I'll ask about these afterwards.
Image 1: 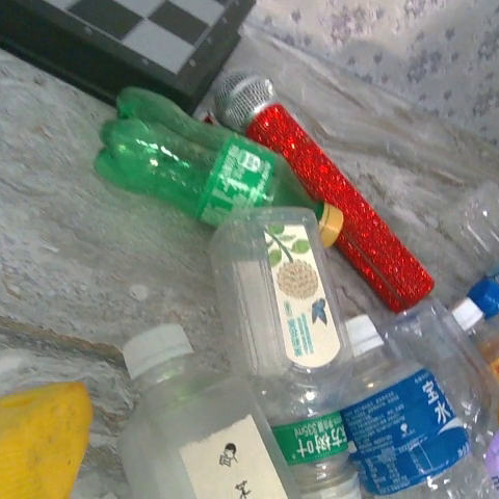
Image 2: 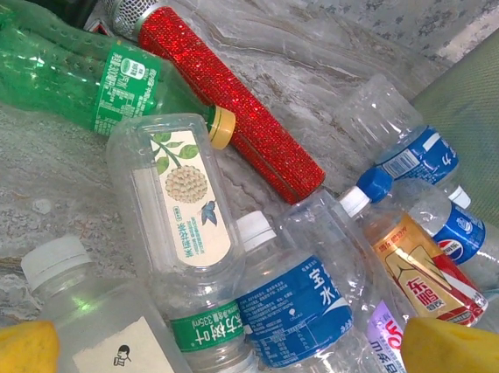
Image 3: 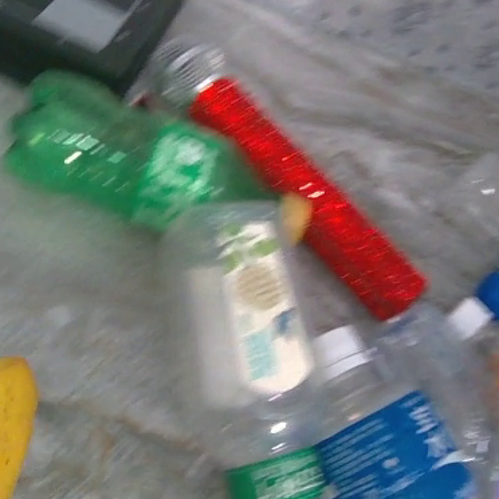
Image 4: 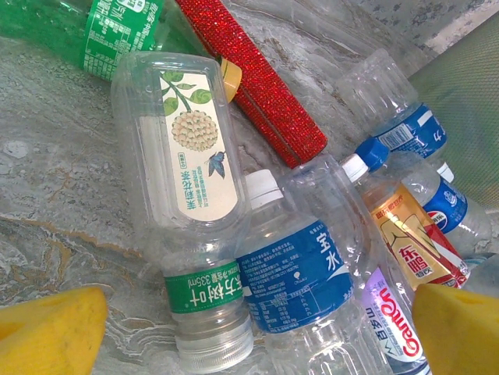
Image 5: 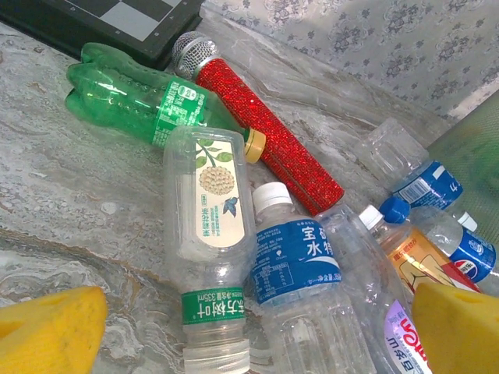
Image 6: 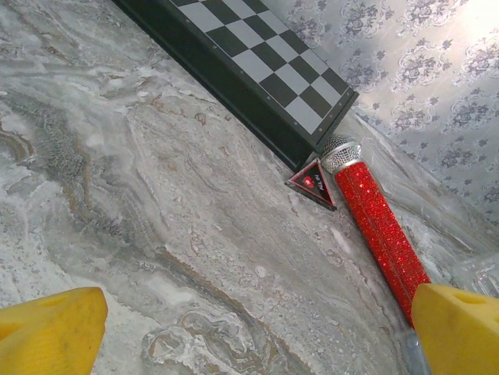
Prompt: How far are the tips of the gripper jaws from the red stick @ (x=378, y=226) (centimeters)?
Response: 27.1 centimeters.

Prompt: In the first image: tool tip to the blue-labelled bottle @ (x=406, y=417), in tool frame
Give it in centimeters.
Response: Right: 5.9 centimeters, then down: 9.3 centimeters, then forward: 8.1 centimeters.

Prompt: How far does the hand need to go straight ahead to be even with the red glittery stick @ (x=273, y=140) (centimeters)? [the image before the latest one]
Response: 21.3 centimeters.

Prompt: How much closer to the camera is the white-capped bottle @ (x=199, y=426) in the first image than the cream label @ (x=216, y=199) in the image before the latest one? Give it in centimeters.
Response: 3.7 centimeters.

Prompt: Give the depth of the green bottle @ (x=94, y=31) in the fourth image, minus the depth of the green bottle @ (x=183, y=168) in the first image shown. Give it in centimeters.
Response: -8.0 centimeters.

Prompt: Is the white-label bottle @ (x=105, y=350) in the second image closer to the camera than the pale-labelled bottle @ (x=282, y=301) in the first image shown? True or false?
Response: True.

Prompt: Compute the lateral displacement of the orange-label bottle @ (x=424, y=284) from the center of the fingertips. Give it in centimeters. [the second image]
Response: Right: 15.0 centimeters.

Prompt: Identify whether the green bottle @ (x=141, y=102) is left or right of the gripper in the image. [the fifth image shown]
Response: Left.

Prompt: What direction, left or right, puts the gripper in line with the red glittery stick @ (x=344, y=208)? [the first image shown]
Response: Right.

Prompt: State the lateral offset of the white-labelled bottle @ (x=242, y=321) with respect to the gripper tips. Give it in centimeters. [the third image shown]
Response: Left: 2.2 centimeters.

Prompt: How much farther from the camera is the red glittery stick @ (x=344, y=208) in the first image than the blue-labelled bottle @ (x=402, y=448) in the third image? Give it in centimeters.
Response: 8.6 centimeters.

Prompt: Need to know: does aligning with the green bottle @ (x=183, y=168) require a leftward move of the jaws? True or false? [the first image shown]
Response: True.

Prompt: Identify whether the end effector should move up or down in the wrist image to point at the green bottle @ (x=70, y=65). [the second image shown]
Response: Up.

